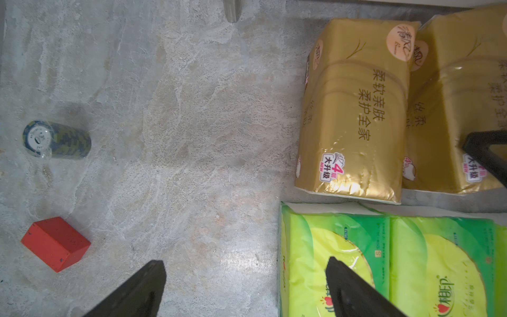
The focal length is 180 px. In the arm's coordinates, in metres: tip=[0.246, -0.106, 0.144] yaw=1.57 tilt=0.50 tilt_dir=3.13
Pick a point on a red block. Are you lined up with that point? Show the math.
Red block: at (51, 239)
Spot straight below the gripper: (247, 209)
Gap right in the picture ≈ -0.230 m
Gap up in the picture ≈ -0.026 m
Picture right, in the arm's axes = (cos(yaw), sin(yaw)) = (cos(1.57), sin(1.57)) = (0.001, 1.000)
Picture up, in the arm's axes = (-sin(yaw), cos(yaw)) = (-1.000, 0.001)
Move = gap right × picture right + gap up × picture up = -0.230 × (0.001, 1.000) + (-0.026) × (-1.000, 0.001) = (0.026, -0.230) m
New position = tip + move = (0.246, -0.106) + (0.026, -0.230) = (0.272, -0.336) m
Length of the move = √(0.026² + (-0.230)²) = 0.231 m
Lined up (within 0.02 m)? 0.231 ≥ 0.02, so no
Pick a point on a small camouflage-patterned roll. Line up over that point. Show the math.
Small camouflage-patterned roll: at (50, 139)
Spot straight below the gripper: (247, 209)
Gap right in the picture ≈ -0.213 m
Gap up in the picture ≈ 0.081 m
Picture right, in the arm's axes = (cos(yaw), sin(yaw)) = (cos(1.57), sin(1.57)) = (0.001, 1.000)
Picture up, in the arm's axes = (-sin(yaw), cos(yaw)) = (-1.000, 0.001)
Move = gap right × picture right + gap up × picture up = -0.213 × (0.001, 1.000) + 0.081 × (-1.000, 0.001) = (-0.081, -0.213) m
New position = tip + move = (0.246, -0.106) + (-0.081, -0.213) = (0.165, -0.319) m
Length of the move = √((-0.081)² + (-0.213)²) = 0.228 m
Already lined up (within 0.02 m)? 0.228 ≥ 0.02, so no
